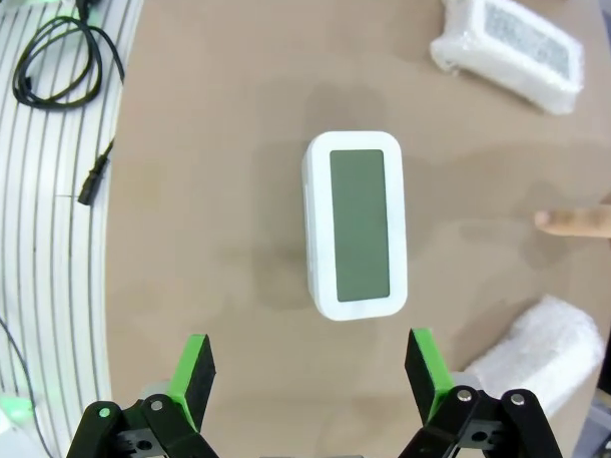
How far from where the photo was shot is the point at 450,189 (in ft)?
1.030

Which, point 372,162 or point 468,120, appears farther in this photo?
point 468,120

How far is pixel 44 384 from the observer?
1.288ft

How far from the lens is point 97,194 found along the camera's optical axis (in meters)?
0.397

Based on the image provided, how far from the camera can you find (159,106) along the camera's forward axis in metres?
0.279

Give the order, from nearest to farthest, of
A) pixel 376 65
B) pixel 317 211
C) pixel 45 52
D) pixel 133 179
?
pixel 317 211, pixel 133 179, pixel 376 65, pixel 45 52

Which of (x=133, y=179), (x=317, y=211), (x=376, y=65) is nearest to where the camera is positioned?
(x=317, y=211)

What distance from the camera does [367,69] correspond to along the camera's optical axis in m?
0.301

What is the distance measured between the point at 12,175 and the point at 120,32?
0.243 metres

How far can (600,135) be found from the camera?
1.124 feet

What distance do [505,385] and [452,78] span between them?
284 millimetres

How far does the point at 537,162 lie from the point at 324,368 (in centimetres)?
29.9

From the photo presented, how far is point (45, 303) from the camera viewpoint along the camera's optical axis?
1.289ft

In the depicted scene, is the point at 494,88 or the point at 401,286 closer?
the point at 401,286

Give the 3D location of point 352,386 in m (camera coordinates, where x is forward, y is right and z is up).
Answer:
(0.307, 0.042, -0.141)

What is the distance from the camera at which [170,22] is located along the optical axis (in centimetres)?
27.7

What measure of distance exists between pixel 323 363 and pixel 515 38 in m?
0.343

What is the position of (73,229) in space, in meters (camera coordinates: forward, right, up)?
(0.395, -0.291, 0.001)

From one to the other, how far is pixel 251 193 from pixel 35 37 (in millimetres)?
406

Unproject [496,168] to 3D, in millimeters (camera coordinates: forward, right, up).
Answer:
(320, 186, 59)

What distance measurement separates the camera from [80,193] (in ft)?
1.235

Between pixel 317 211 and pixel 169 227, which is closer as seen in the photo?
pixel 317 211

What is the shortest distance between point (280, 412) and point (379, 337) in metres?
0.111
